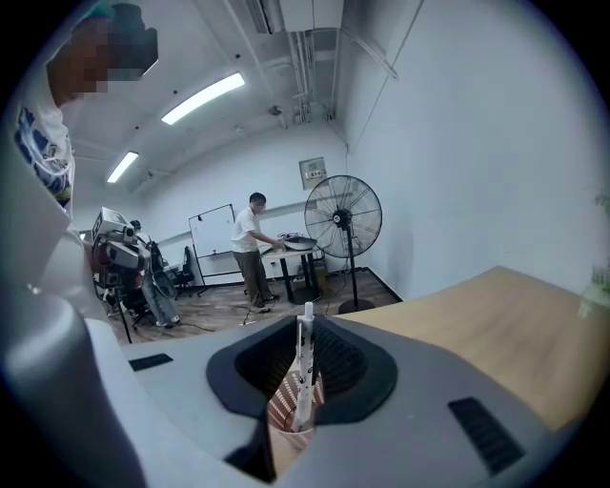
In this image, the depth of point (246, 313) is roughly 1.8 metres.
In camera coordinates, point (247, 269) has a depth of 1.9 metres.
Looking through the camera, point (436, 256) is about 0.8 metres away.
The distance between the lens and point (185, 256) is 2.9 metres.
